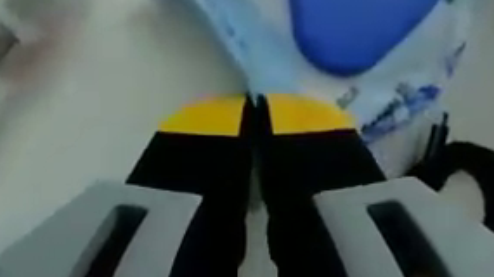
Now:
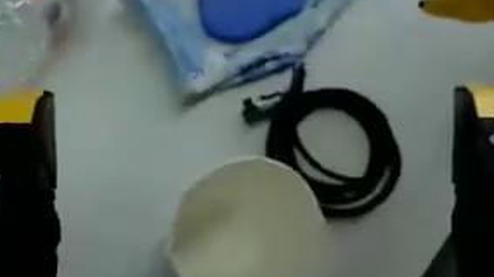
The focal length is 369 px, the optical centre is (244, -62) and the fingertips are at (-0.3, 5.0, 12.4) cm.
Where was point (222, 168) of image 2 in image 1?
out of view
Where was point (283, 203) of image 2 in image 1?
out of view
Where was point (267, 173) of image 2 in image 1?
out of view
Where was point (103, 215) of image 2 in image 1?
out of view
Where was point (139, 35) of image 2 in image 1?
[181, 56]
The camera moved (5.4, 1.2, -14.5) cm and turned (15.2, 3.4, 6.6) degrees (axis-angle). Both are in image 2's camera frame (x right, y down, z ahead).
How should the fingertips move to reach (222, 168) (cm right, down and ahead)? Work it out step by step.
Same point in image 1: out of view, so can't triangulate
Depth by eye: about 13.9 cm
Right of the camera: about -1.0 cm
Down from the camera: about 10.1 cm
From the fingertips = (right, down, depth) - fingertips = (-1.0, 10.1, 13.9) - (-0.3, 5.0, 12.4) = (-0.7, 5.1, 1.5) cm
Between the fingers? no
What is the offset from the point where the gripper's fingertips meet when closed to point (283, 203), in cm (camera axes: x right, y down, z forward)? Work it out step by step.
Same point in image 1: out of view, so can't triangulate
Depth by eye: about 13.2 cm
Right of the camera: about 1.7 cm
Down from the camera: about 11.7 cm
From the fingertips = (right, down, depth) - fingertips = (1.7, 11.7, 13.2) - (-0.3, 5.0, 12.4) = (2.0, 6.7, 0.8) cm
Between the fingers? no
